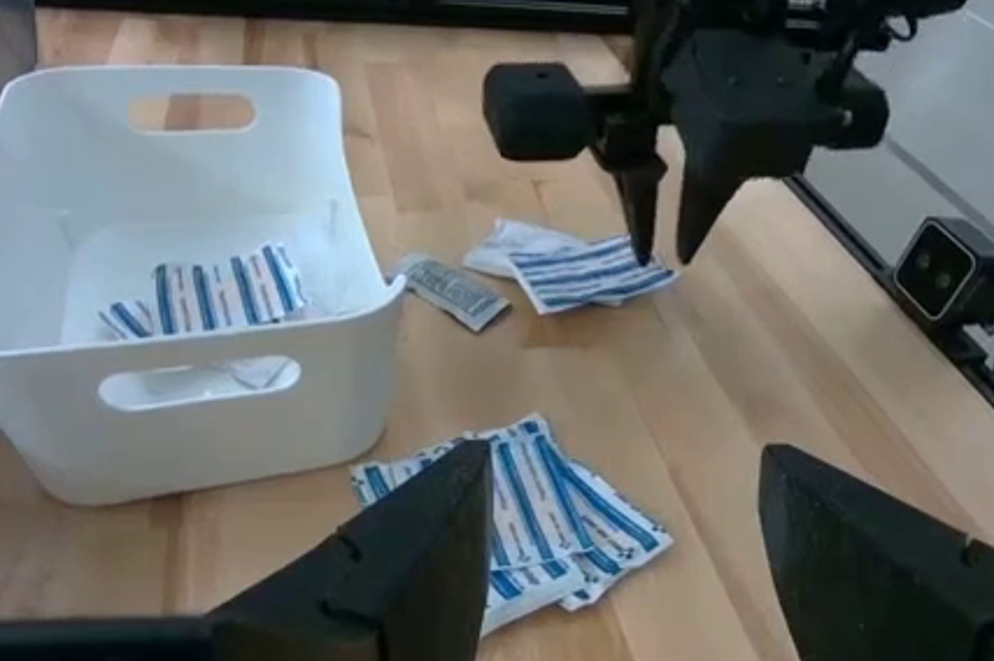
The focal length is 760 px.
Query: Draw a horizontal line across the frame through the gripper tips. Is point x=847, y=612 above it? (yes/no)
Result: No.
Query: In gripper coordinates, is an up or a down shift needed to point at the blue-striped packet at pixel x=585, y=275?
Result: Shift down.
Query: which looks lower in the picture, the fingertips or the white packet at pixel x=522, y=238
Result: The fingertips are lower in the picture.
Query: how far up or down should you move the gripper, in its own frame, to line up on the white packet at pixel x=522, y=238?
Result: Move 0.036 metres down.
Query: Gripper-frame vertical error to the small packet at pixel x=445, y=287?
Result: Shift 0.050 metres down.
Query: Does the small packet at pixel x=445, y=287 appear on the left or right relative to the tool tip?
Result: Hmm, left.
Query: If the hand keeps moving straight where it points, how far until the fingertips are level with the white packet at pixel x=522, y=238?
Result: I'd say 0.330 metres.
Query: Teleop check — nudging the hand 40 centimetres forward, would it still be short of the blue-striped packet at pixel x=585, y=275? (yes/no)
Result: no
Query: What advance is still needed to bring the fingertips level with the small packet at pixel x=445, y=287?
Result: Around 0.275 metres to go.
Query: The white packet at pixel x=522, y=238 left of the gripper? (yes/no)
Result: yes
